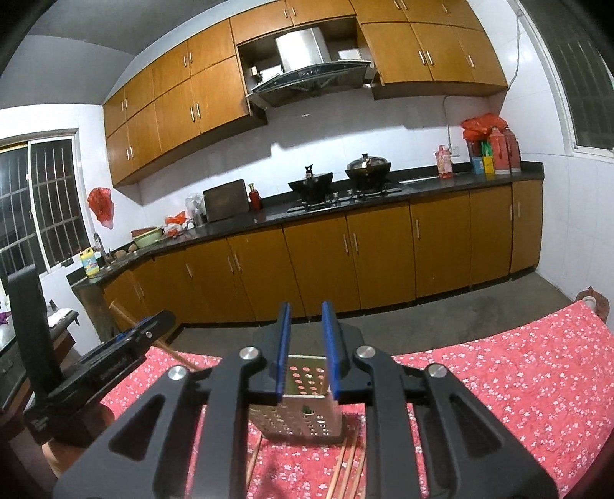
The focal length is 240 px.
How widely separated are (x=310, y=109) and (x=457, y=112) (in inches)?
49.99

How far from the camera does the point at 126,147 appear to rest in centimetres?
156.6

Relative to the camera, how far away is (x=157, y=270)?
5.434 feet

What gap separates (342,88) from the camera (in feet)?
4.96

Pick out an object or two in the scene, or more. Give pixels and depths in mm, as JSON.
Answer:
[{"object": "perforated metal utensil holder", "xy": [302, 422], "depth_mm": 244}]

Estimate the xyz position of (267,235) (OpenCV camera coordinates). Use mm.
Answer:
(-238, -88, 1427)

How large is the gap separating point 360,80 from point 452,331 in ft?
5.92

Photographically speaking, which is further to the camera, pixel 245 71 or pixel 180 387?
pixel 245 71

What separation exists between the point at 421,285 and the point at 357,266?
18.47 inches

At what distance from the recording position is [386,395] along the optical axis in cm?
5.8

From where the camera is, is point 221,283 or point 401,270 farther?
point 221,283

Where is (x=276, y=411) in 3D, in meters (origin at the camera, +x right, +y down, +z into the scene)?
(-0.037, 0.198, 0.239)

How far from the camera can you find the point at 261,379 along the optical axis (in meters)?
0.07

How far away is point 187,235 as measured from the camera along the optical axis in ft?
5.56

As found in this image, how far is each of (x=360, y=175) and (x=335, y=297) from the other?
815mm

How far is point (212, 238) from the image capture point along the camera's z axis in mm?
1491

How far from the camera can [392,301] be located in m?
1.49

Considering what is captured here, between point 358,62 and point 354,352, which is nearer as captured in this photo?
point 354,352
